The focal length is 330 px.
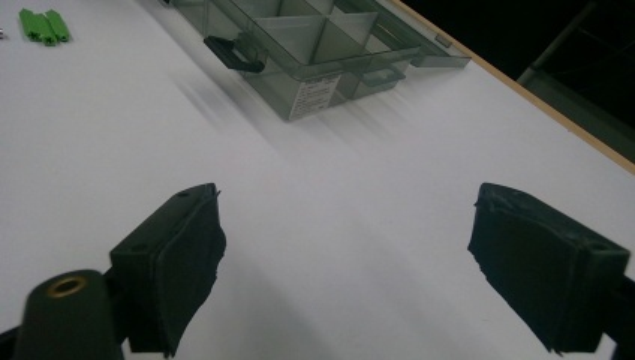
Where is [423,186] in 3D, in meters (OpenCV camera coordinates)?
(0.069, 0.004, 0.210)

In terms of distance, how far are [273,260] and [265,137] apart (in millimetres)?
78

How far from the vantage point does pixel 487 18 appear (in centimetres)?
158.9

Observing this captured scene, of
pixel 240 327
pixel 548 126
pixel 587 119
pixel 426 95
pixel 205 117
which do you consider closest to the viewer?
pixel 240 327

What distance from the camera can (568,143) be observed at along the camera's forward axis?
32.6 centimetres

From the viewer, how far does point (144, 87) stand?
0.610 feet

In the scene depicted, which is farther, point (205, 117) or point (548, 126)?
point (548, 126)

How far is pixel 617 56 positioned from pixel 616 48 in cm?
3.1

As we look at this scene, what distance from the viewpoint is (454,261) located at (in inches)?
7.01

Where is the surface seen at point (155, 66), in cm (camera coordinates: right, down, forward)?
(-10.0, -7.0, 20.0)

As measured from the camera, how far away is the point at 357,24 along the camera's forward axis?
0.259 metres

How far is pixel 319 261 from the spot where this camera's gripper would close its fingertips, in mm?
50

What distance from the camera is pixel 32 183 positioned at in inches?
5.15

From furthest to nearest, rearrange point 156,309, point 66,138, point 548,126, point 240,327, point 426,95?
1. point 548,126
2. point 426,95
3. point 66,138
4. point 240,327
5. point 156,309

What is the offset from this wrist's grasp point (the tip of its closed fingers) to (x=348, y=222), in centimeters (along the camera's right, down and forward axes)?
(0.8, 1.6, 5.9)

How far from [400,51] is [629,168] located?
333 mm

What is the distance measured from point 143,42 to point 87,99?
0.066 m

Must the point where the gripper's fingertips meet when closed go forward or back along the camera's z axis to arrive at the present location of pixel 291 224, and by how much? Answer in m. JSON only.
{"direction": "forward", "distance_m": 0.047}

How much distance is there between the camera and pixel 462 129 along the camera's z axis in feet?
0.903

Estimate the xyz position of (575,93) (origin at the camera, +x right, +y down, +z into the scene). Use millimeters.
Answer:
(1100, -366, 1371)

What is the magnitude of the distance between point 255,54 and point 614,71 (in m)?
1.667

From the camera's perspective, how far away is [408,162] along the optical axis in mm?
221

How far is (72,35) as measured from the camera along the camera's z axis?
0.637ft

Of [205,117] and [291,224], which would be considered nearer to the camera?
[291,224]

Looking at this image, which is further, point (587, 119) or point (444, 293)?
point (587, 119)

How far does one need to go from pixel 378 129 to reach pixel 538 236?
0.172m

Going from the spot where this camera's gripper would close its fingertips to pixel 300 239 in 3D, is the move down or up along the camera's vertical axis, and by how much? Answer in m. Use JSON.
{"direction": "down", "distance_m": 0.022}
